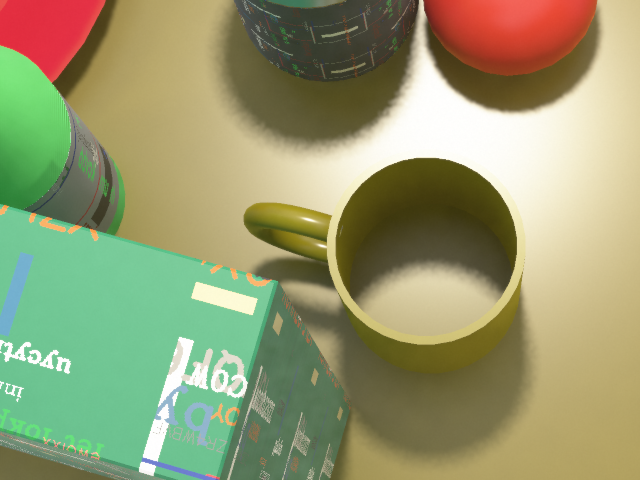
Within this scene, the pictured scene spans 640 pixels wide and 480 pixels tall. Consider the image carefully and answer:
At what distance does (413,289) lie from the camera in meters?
0.791

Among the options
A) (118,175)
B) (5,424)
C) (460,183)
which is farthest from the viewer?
(118,175)

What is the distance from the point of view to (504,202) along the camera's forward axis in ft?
2.334

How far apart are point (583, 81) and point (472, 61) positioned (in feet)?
0.187

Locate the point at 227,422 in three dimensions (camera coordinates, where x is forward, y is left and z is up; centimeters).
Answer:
(48.8, 2.3, -4.5)

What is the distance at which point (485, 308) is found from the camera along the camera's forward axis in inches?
30.98

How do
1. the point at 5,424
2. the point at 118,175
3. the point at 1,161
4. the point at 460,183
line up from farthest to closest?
the point at 118,175, the point at 460,183, the point at 1,161, the point at 5,424

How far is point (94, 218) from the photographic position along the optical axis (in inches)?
30.21

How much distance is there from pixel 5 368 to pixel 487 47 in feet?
1.047

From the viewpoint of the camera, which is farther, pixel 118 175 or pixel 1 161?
pixel 118 175

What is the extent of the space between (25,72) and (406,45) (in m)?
0.194

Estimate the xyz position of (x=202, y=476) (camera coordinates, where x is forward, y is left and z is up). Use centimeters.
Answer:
(48.6, 2.9, -5.8)

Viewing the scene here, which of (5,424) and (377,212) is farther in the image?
(377,212)

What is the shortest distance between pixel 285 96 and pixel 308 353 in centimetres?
23.4

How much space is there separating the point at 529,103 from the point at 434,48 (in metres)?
0.045

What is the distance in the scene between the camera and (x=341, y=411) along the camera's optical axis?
0.754 m

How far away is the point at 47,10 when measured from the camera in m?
0.814

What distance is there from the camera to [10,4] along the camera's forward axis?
32.44 inches

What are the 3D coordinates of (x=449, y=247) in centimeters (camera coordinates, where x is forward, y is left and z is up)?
(79.3, -5.1, -0.3)

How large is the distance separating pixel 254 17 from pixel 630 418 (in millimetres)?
213

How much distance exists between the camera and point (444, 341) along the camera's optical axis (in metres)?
0.702

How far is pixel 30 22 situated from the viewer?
2.679ft
